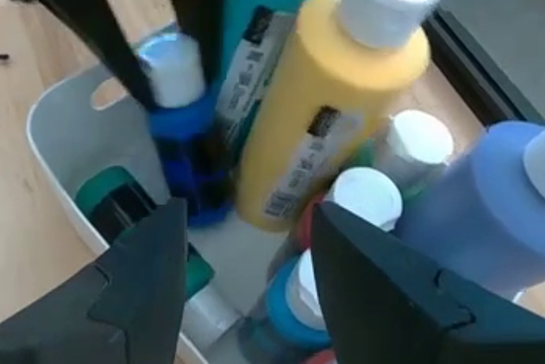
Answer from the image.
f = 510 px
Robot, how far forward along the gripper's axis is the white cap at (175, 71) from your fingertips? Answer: 12.3 centimeters
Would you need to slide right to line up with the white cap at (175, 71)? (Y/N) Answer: N
